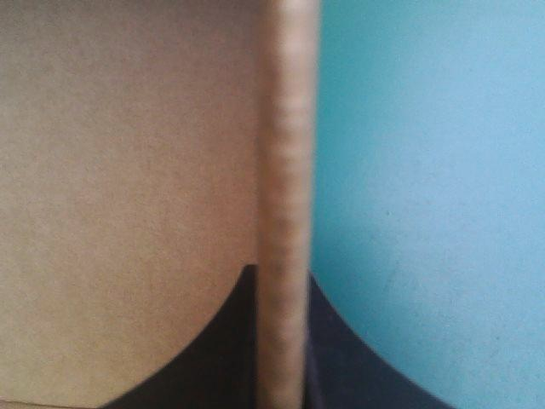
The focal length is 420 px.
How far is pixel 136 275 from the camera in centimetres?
16.2

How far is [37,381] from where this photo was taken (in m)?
0.180

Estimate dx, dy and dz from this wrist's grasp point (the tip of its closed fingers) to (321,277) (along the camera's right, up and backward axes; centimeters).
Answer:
(3.8, -4.2, -21.3)

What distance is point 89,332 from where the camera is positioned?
0.170 meters

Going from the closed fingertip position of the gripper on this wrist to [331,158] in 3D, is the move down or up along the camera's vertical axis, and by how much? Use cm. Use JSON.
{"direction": "up", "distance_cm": 5.4}

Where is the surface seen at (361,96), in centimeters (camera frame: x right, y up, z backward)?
(7.8, 7.7, -36.8)

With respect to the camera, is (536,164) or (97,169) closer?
(97,169)

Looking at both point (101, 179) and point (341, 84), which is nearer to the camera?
point (101, 179)

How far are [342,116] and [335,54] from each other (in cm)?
6.2

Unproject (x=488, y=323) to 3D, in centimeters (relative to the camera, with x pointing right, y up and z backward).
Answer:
(15.2, -9.7, -29.7)

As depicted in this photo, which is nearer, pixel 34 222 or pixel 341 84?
pixel 34 222

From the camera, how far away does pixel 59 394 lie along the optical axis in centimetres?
18.0

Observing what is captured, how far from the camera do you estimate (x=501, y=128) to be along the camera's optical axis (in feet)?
1.074

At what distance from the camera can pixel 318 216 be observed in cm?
34.8

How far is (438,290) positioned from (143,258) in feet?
0.764

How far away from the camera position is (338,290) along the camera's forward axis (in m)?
0.329

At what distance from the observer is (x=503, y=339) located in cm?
29.2

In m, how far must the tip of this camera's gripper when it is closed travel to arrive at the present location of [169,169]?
0.060

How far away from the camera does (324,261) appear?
0.337 m

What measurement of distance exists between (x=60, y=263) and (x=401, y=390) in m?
0.144

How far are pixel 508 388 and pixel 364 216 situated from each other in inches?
5.91

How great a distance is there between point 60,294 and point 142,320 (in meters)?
0.035

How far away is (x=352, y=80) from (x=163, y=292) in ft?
0.904

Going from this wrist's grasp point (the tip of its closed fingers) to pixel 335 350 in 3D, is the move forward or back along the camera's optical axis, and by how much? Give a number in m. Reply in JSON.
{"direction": "back", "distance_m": 0.045}

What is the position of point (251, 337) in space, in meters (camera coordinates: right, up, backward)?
(-0.004, -0.030, -0.082)
